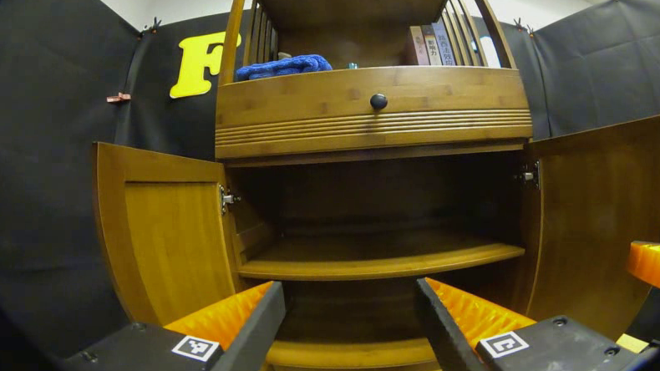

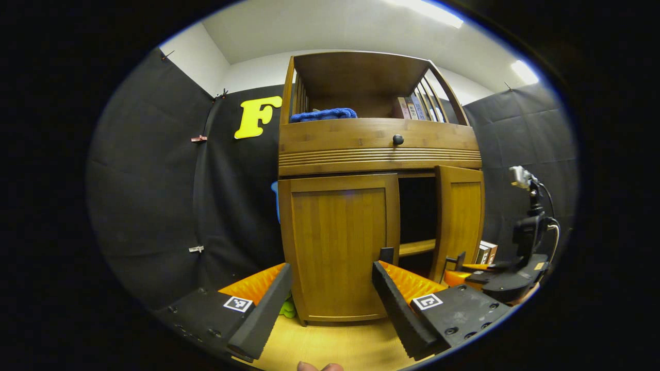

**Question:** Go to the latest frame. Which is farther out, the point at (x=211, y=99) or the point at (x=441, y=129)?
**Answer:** the point at (x=211, y=99)

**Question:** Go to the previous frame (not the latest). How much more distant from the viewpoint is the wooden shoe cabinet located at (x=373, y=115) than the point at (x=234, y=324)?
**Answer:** roughly 306 mm

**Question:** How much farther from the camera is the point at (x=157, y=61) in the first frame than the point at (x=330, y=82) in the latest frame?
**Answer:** 198 mm

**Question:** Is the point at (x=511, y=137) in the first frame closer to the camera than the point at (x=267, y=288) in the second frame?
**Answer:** no

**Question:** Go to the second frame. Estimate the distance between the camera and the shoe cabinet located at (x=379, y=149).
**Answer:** roughly 363 mm

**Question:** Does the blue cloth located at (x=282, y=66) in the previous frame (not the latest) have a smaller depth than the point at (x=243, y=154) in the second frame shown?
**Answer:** yes

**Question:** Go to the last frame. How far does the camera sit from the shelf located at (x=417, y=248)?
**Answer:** roughly 384 mm

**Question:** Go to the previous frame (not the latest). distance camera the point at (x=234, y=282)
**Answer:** roughly 444 mm

